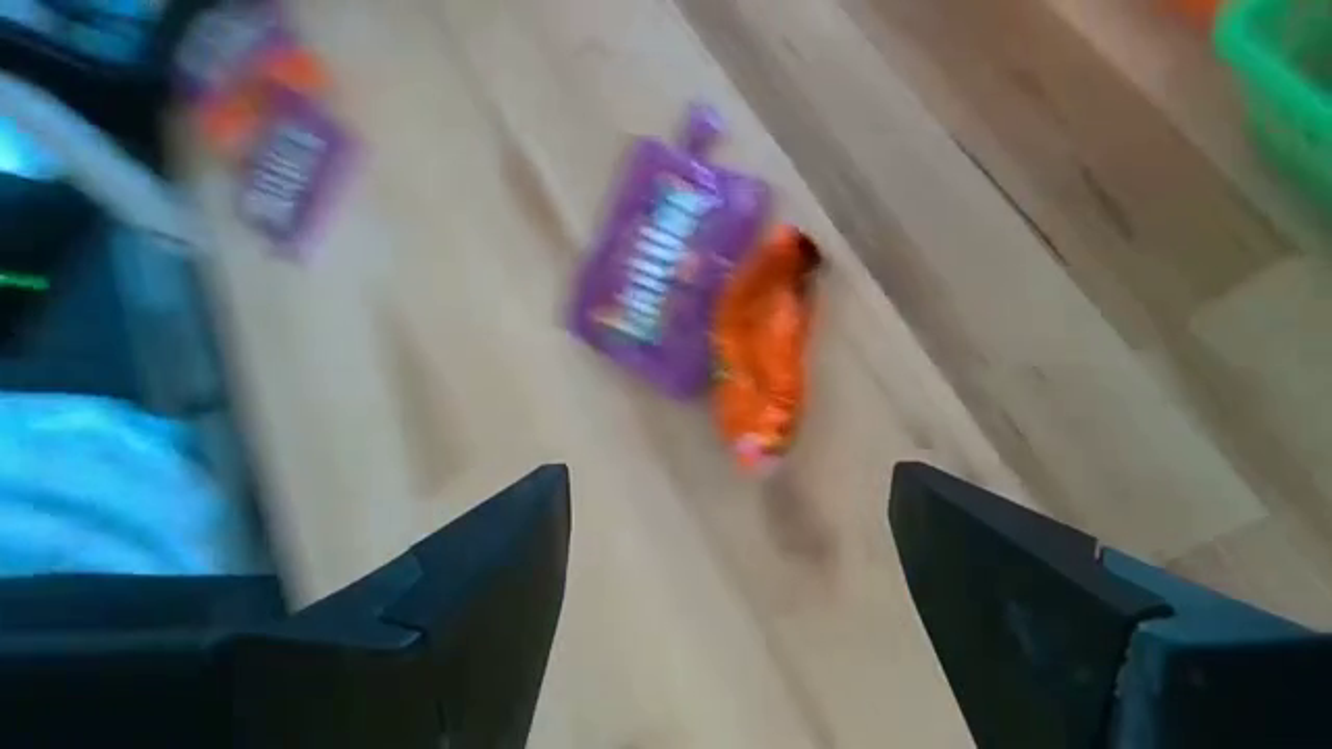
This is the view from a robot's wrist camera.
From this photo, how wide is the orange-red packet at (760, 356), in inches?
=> 1.2
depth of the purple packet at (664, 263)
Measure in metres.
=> 0.252
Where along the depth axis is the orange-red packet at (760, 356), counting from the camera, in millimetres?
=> 221
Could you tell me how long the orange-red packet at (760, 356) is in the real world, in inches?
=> 3.3
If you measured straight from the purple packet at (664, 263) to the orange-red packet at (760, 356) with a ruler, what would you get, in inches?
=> 2.2
